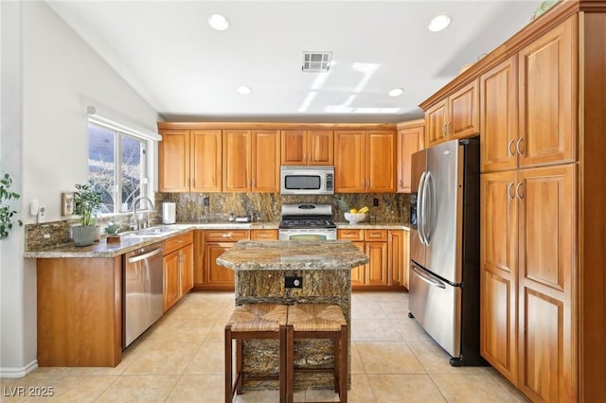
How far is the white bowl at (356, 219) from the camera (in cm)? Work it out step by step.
Endpoints: (343, 216), (366, 216)
Real span ~ 32.2 cm
Span in the image = 366 - 343 = 23 px
Focal length ~ 310 px
Depth = focal length * real span / span in the image = 310 * 32.2 / 23 = 434.0 cm
